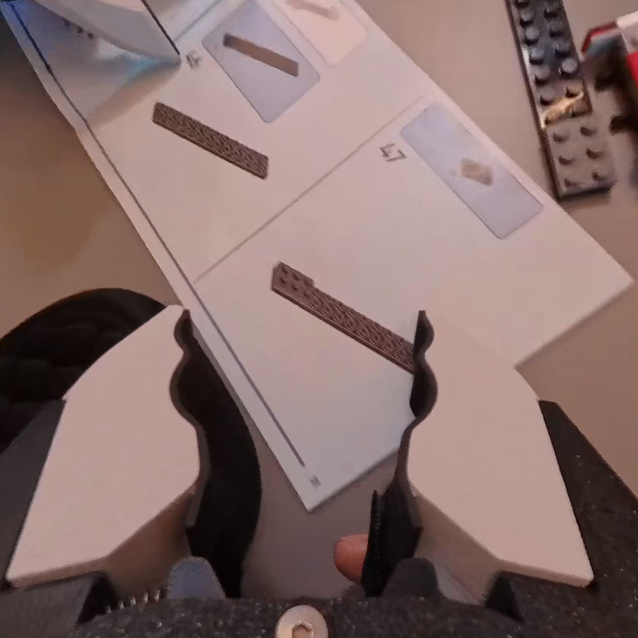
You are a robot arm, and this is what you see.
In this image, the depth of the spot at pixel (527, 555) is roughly 6.2 cm.
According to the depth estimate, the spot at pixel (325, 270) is 16.0 cm from the camera.
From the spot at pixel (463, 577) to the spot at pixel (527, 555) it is 1.0 cm.
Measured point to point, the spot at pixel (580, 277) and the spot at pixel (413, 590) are 11.9 cm apart.
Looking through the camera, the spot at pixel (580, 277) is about 13.9 cm away.
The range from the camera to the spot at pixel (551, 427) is 8.4 cm.
